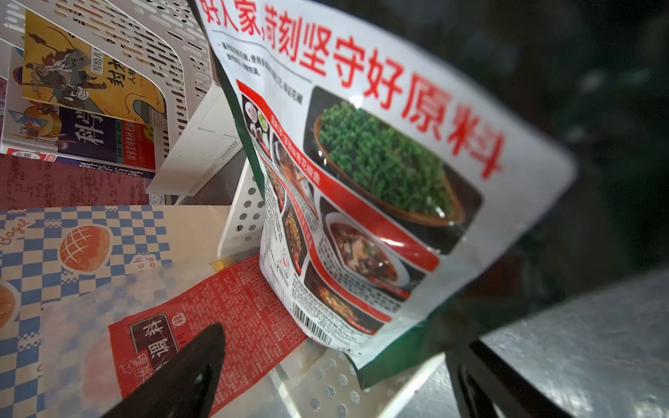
Query: Which is at less depth: point [424, 403] or point [194, 364]?
Result: point [194, 364]
Query: Is point [443, 370] more distant from the camera than 20 inches? Return a boolean.
Result: false
Query: Give me the depth of point [471, 185]. Measure in inches.
Result: 2.1
Query: Along the viewing direction, how far away is point [261, 233]? Measure in inches.
Result: 11.1
Query: Of the two, point [169, 178] and point [254, 166], which is closest to the camera?
Result: point [254, 166]
Query: how far is point [471, 185] from point [169, 178] in real life
Measure in inches.
Result: 19.7
Query: Distance, point [254, 166] to point [261, 233]? Measure in inches.
Result: 5.1
